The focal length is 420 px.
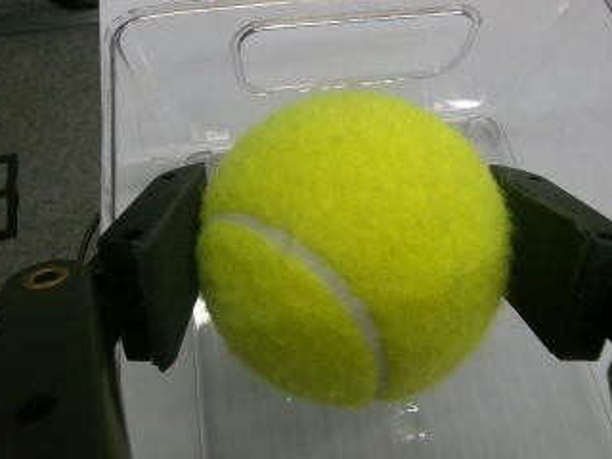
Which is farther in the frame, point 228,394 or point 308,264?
point 228,394

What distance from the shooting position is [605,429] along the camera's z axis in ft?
0.501

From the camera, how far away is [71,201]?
924 mm

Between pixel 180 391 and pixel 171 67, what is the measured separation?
151 mm

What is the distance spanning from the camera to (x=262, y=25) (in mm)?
138

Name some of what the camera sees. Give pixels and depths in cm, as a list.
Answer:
- tennis ball [354,245]: 7.4 cm
- handle cut-out [354,48]: 21.4 cm

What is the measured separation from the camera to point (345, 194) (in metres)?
0.076

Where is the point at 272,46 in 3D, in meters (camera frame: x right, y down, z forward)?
(-0.017, -0.094, 0.214)

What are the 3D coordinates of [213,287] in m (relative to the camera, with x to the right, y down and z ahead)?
(-0.020, 0.013, 0.090)

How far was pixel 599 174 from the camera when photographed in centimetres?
19.0

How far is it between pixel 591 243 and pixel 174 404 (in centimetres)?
14.0

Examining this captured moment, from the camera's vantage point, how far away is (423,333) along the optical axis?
78 millimetres

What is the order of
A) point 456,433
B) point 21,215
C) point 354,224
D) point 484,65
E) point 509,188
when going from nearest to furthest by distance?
point 354,224
point 509,188
point 456,433
point 484,65
point 21,215

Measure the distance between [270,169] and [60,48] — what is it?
1253 mm

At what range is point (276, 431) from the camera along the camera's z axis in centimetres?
14.9

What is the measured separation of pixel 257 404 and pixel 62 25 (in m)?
1.277

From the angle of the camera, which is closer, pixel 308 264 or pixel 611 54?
pixel 308 264

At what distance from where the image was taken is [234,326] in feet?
0.290
